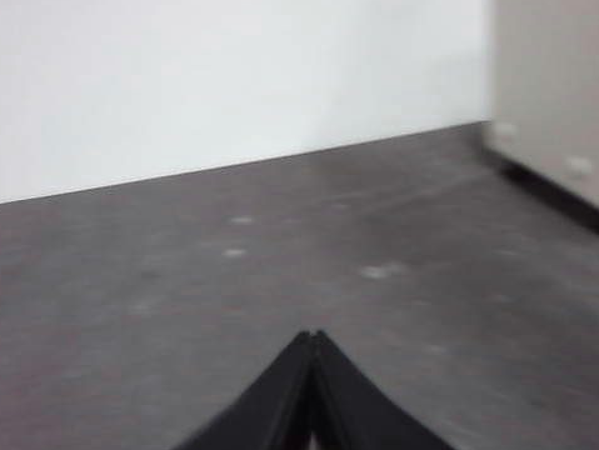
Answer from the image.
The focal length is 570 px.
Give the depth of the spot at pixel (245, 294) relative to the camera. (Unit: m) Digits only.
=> 0.448
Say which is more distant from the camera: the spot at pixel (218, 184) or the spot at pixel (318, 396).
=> spot at pixel (218, 184)
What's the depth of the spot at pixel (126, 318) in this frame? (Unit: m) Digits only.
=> 0.437
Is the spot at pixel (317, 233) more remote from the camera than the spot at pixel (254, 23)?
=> no
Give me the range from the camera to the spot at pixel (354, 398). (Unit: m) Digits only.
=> 0.095
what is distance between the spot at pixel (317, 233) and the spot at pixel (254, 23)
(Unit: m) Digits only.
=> 0.300
